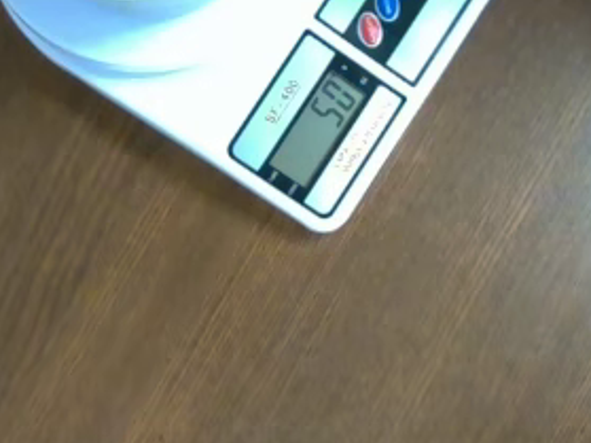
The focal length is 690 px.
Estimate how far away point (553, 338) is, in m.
0.326
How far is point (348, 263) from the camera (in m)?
0.327
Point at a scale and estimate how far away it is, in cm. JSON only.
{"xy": [284, 75], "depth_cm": 31.0}
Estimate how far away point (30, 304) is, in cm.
32.5
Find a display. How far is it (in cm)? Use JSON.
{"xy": [331, 109], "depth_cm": 31.2}
